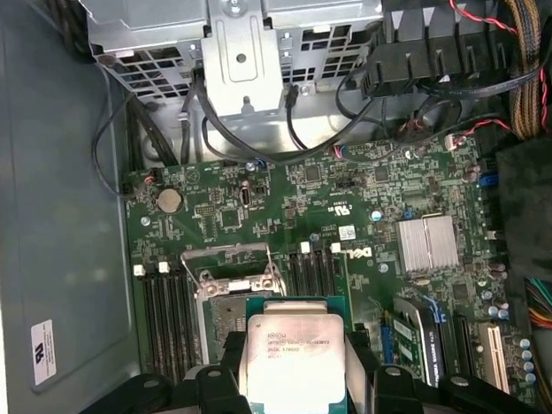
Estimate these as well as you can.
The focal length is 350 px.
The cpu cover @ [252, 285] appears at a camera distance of 28.9 centimetres.
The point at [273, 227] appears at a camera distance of 29.6 centimetres.
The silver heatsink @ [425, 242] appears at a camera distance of 28.4 centimetres.
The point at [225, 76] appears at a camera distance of 22.2 centimetres.
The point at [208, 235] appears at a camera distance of 29.7 centimetres.
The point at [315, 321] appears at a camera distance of 15.6 centimetres.
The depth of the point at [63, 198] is 21.9 centimetres.
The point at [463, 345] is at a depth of 27.9 centimetres.
